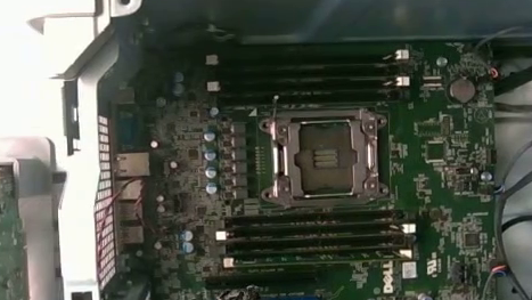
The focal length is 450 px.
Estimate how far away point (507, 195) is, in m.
0.348
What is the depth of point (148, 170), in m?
0.329
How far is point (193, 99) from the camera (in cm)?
35.4
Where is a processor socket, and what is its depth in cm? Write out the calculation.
Location: (325, 150)
Endpoints: (272, 160), (377, 156)
Size in the image = √((377 − 272)² + (160 − 156)²) = 105 px
True size ≈ 8.4 cm
Depth = focal length × true size / size in the image = 450 × 8.4 / 105 = 36.0 cm
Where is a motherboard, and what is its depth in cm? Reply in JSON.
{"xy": [319, 177], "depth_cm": 35.8}
